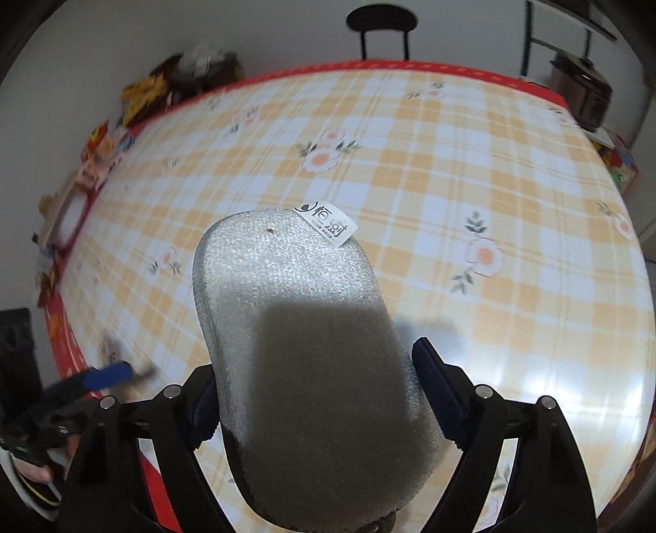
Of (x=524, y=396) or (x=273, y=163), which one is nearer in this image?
(x=524, y=396)

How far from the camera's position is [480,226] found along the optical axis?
0.543 ft

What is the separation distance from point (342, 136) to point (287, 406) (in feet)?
0.835

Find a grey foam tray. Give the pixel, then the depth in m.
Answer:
(304, 340), 0.091 m

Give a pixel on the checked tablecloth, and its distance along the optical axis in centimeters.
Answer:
(451, 163), 19.2 centimeters

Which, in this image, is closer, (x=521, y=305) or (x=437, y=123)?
(x=521, y=305)

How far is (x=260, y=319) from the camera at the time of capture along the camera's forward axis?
9.1cm

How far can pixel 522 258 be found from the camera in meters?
0.146

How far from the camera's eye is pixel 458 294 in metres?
0.155

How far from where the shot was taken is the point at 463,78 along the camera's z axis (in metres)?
0.234

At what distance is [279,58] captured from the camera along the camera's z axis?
34.95 inches

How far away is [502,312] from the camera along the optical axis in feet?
0.459

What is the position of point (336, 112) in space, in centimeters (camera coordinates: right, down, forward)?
(1.2, -19.6, 26.3)

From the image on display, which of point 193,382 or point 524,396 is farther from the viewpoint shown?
point 524,396

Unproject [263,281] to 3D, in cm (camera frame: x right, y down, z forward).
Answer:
(-2.5, 0.4, 9.8)

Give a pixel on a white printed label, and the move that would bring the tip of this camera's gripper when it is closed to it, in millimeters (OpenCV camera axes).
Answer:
(328,223), offset (0, -62, 0)

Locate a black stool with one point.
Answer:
(381, 20)

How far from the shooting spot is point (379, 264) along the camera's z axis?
0.591 feet

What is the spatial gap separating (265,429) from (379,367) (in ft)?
0.161

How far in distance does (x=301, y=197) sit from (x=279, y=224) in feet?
0.379

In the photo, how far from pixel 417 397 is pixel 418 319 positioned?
0.074 meters
